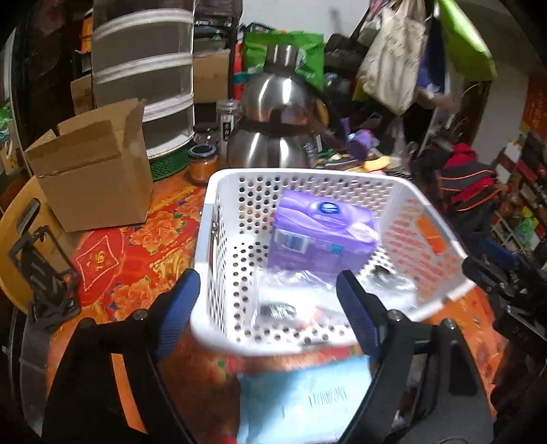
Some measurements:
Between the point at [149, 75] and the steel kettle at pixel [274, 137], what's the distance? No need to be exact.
Roughly 270 millimeters.
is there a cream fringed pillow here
No.
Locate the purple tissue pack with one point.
[321, 236]
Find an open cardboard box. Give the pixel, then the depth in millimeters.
[92, 171], 228 millimeters
